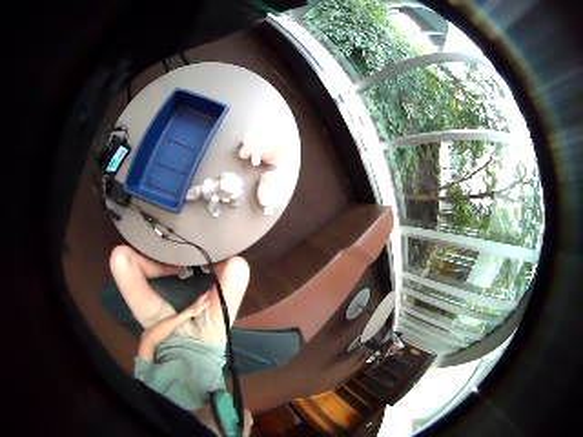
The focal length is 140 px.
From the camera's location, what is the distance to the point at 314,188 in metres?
1.226

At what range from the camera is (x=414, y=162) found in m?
1.065

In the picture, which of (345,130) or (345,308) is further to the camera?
(345,308)

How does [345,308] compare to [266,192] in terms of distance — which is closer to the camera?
[266,192]

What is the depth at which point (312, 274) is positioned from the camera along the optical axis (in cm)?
80.0

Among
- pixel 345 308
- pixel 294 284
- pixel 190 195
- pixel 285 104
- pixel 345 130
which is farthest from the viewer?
pixel 345 308

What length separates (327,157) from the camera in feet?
4.190

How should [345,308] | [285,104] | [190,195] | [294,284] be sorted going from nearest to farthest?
1. [190,195]
2. [285,104]
3. [294,284]
4. [345,308]

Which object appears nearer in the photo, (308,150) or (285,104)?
(285,104)

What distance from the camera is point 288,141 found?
22.80 inches

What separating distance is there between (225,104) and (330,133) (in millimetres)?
1161

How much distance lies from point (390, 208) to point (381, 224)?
0.664 ft

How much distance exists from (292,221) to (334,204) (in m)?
0.484

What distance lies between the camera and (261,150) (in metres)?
0.479

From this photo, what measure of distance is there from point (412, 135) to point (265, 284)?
5.730ft

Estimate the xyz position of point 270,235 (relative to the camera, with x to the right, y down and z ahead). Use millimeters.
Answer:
(-199, 199, 1064)

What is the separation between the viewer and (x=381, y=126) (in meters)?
1.113

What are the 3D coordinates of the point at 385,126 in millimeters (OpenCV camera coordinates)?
(897, -846, 1079)

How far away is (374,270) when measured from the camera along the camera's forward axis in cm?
208.9

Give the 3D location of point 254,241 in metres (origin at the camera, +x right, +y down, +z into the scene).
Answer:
(-0.172, 0.127, 0.548)

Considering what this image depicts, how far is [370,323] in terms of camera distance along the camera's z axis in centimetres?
132.5

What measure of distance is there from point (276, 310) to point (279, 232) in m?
0.584

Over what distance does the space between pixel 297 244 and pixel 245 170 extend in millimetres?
843
